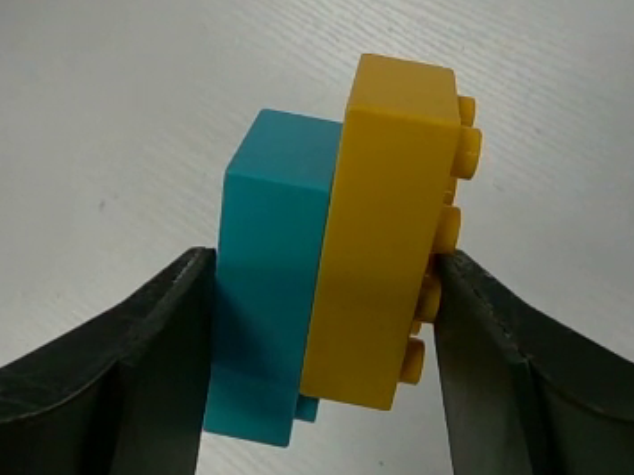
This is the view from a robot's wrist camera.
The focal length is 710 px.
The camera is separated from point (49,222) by 313 millimetres.
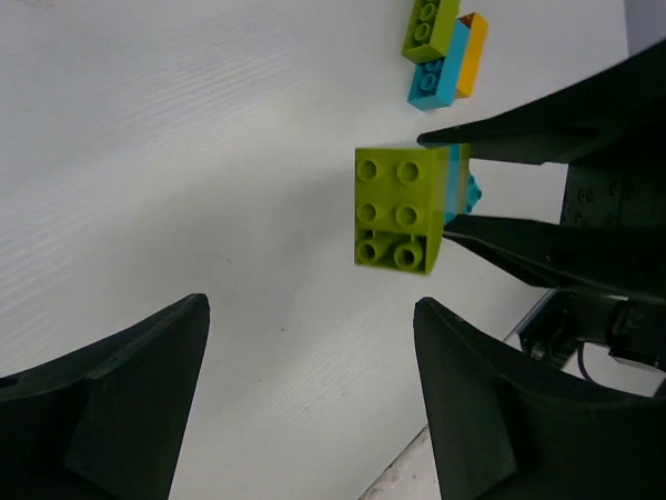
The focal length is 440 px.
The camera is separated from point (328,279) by 335 millimetres.
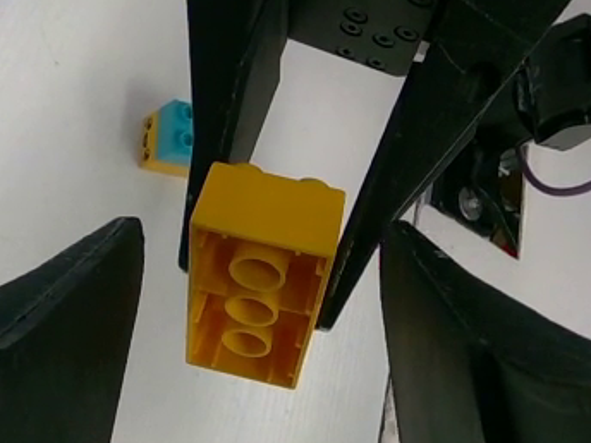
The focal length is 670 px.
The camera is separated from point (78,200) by 362 millimetres.
